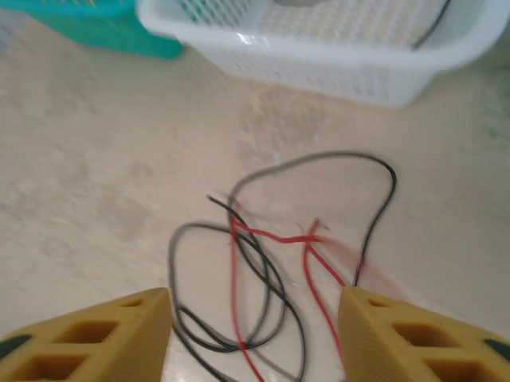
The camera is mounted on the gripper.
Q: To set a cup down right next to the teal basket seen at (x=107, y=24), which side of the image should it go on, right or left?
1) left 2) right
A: 1) left
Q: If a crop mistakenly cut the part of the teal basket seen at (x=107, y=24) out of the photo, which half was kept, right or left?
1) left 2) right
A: 2) right
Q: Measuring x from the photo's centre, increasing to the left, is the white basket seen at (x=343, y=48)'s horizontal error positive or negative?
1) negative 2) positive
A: 1) negative
